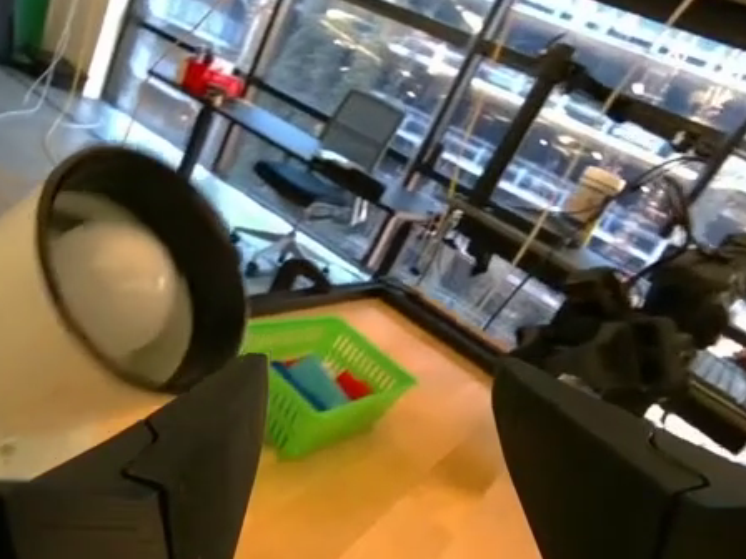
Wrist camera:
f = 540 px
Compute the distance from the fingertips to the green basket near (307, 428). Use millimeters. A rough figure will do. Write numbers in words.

two hundred ninety millimetres

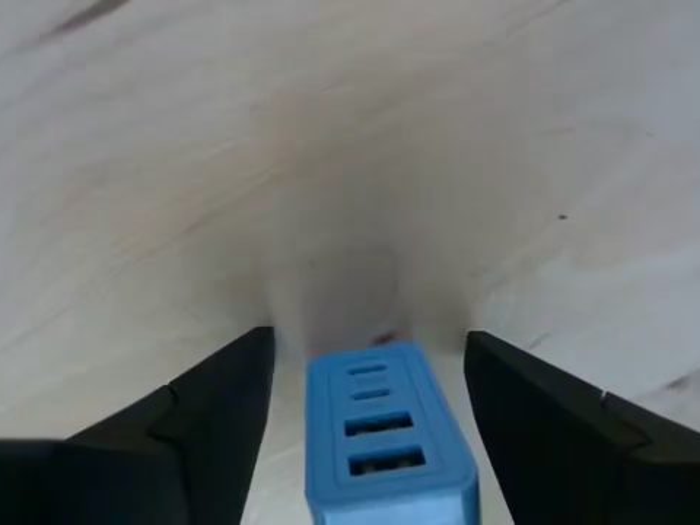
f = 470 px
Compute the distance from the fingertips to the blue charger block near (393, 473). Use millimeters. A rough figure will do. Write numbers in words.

forty-three millimetres

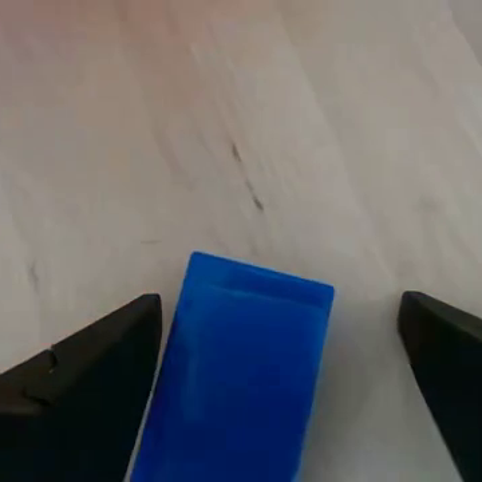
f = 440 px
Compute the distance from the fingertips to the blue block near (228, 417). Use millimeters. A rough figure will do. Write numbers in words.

thirty millimetres

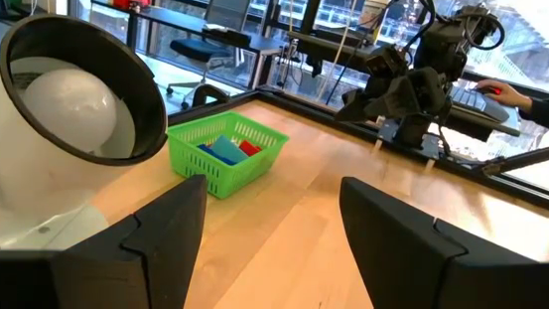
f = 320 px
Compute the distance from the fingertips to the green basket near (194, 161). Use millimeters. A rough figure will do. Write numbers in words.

two hundred ninety-five millimetres

